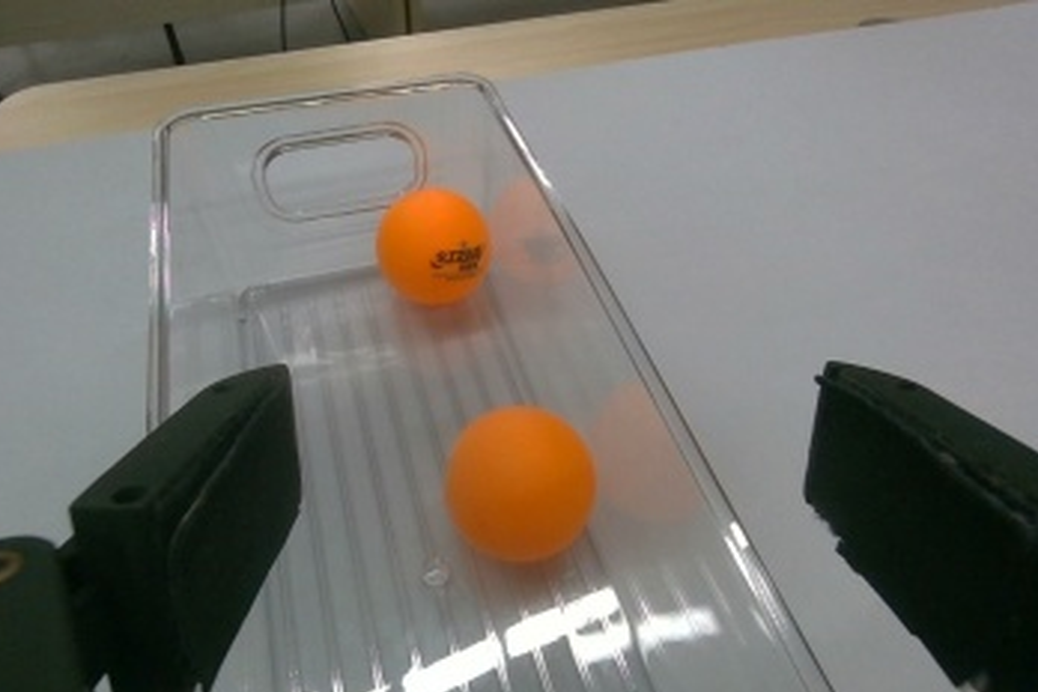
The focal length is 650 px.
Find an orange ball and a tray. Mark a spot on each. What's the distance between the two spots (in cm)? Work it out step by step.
Orange ball: at (523, 466), depth ~ 15.7 cm
Tray: at (398, 624), depth ~ 17.5 cm
Gap in the image plane ~ 5.6 cm
Depth gap = 17.5 - 15.7 = 1.8 cm
Total distance = sqrt(gap in the image plane**2 + depth gap**2) = sqrt(5.6**2 + 1.8**2) = 5.9 cm
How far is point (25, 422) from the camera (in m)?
0.211
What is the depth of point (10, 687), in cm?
4.6
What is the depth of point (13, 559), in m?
0.061
